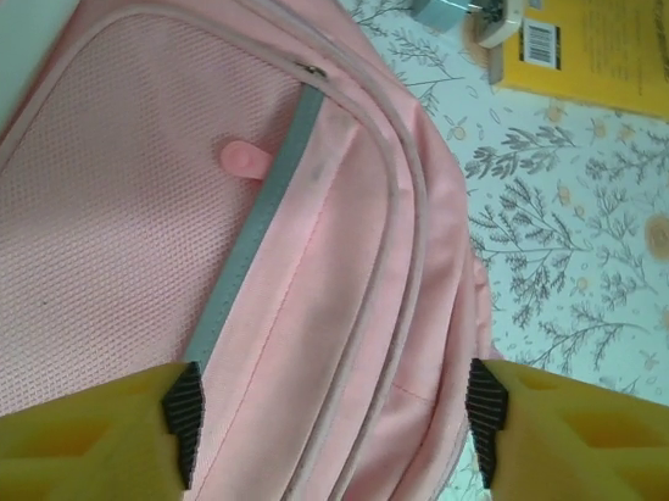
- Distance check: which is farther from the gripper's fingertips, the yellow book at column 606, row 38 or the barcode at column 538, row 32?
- The yellow book.
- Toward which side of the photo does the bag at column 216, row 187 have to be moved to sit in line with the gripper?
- Right.
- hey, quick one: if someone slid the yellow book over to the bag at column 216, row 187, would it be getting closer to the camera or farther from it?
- Closer.
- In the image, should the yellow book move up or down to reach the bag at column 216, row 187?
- Down.
